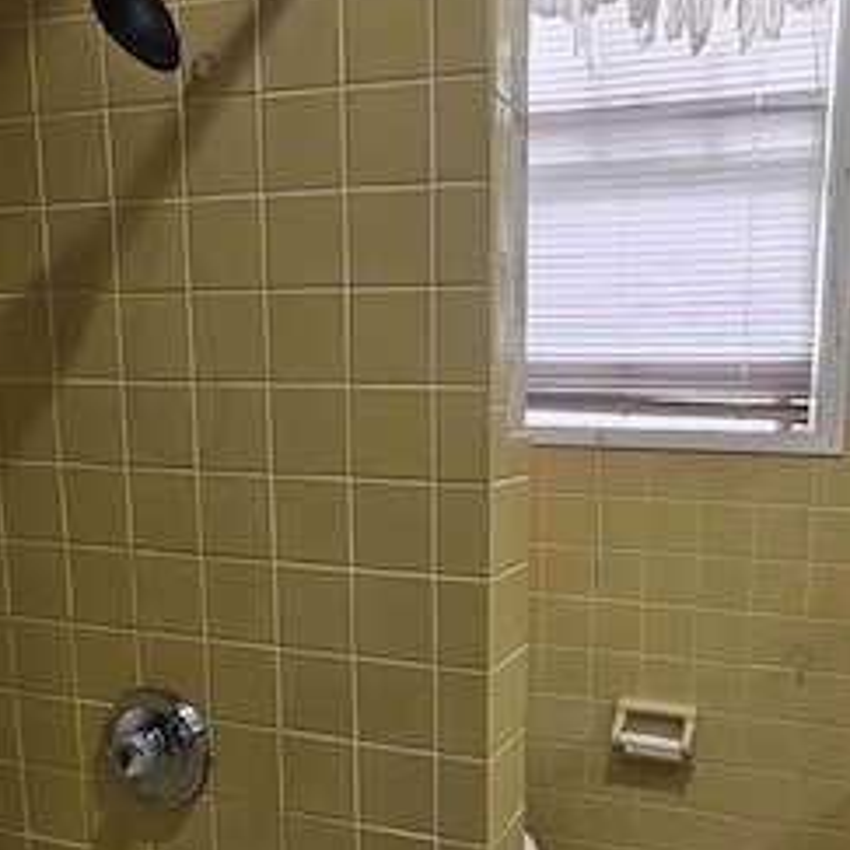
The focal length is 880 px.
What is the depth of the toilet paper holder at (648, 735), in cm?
193.5
